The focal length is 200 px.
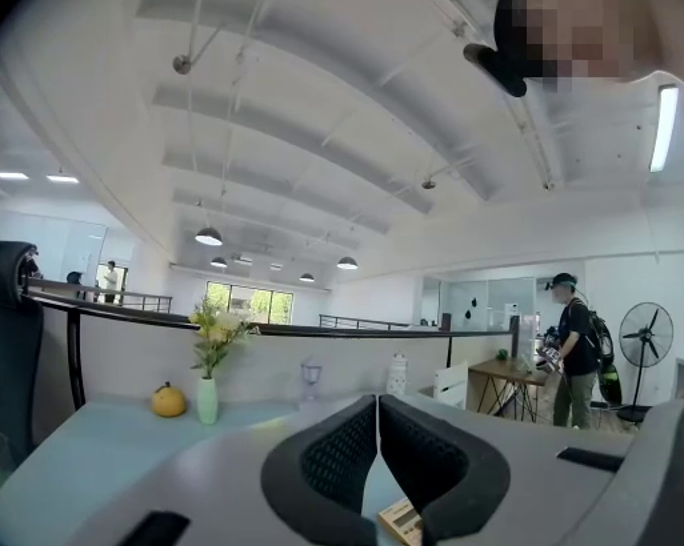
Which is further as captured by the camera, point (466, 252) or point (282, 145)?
point (466, 252)

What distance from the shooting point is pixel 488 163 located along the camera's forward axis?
100.10 inches

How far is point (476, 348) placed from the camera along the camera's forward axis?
1.385 meters

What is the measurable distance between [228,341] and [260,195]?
4.593m

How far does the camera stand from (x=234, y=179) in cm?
374.0

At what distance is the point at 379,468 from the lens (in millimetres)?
307

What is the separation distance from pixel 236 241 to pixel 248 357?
5.909m

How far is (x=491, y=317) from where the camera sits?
4.054 metres

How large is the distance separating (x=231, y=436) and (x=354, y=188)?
14.400ft

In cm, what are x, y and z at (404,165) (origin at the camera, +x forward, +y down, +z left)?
(326.0, -192.2, -104.7)

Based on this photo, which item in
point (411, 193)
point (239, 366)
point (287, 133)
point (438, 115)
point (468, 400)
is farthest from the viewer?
point (411, 193)

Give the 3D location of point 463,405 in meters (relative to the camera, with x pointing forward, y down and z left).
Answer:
(0.904, 0.789, -0.708)

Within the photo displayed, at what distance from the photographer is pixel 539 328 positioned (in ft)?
10.380

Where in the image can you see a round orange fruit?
[168, 400]

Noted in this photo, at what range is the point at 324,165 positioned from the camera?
357.7cm

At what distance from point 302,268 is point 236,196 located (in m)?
2.677

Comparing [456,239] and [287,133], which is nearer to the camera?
[287,133]

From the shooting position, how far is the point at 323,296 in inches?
238.71
